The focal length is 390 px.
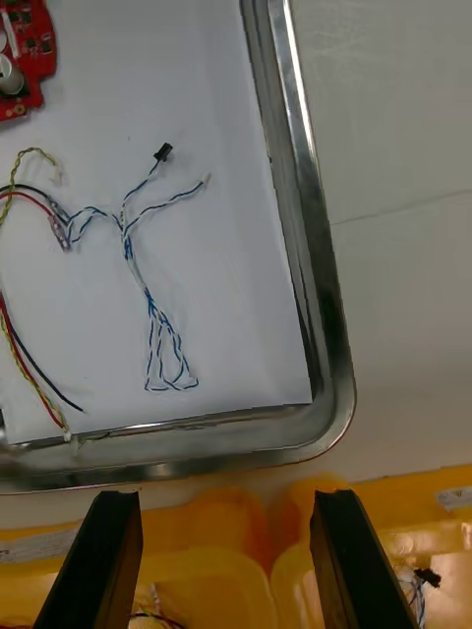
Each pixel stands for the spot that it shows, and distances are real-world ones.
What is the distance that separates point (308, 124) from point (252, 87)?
0.167 feet

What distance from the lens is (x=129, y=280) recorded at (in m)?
0.243

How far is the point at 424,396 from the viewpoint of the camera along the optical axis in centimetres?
23.4

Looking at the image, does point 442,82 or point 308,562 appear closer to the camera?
point 308,562

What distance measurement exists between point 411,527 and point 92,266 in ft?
0.735

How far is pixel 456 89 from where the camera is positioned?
0.678ft

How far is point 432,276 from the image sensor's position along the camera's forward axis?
22.3 cm

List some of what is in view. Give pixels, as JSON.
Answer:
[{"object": "blue-and-white cable", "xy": [146, 292]}]

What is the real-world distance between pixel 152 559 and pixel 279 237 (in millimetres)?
187

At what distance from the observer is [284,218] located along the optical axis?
225mm

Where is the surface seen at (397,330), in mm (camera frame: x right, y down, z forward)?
(101, 10, 230)

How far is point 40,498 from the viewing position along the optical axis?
0.280 metres

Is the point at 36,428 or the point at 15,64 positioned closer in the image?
the point at 15,64

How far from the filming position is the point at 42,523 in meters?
0.283

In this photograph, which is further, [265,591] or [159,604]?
[159,604]

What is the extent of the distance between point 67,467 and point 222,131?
22.6cm

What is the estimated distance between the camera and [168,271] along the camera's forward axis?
239 millimetres

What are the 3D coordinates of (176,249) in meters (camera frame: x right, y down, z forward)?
(-0.031, -0.039, 0.236)
